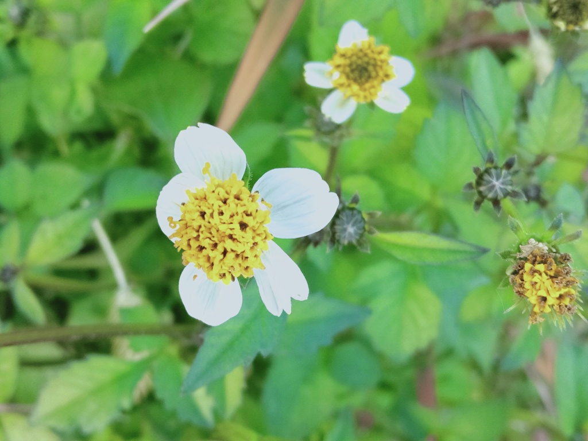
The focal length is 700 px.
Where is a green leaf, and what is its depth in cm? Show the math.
Location: (89, 394)
Opposite edges: (32, 420), (147, 366)
Size in pixels = √((147 − 32)² + (420 − 366)²) = 127 px
Physical size ≈ 2.5 cm
Depth = focal length × physical size / size in pixels = 700 × 2.5 / 127 = 13.8 cm
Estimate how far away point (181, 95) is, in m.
0.158
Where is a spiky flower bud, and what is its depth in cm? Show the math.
Location: (494, 182)
Opposite edges: (474, 210), (515, 157)
Size in pixels = √((515 − 474)² + (210 − 157)²) = 67 px
Physical size ≈ 1.1 cm
Depth = focal length × physical size / size in pixels = 700 × 1.1 / 67 = 11.5 cm
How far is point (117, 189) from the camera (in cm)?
14.6
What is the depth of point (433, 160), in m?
0.139
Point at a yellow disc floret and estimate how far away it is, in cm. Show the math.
Location: (223, 229)
Opposite edges: (207, 162), (231, 279)
Size in pixels = √((231 − 207)² + (279 − 162)²) = 119 px
Physical size ≈ 1.8 cm
Depth = focal length × physical size / size in pixels = 700 × 1.8 / 119 = 10.6 cm
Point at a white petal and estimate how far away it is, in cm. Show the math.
Location: (296, 201)
Opposite edges: (259, 178), (328, 221)
Size in pixels = √((328 − 259)² + (221 − 178)²) = 81 px
Physical size ≈ 1.2 cm
Depth = focal length × physical size / size in pixels = 700 × 1.2 / 81 = 10.4 cm
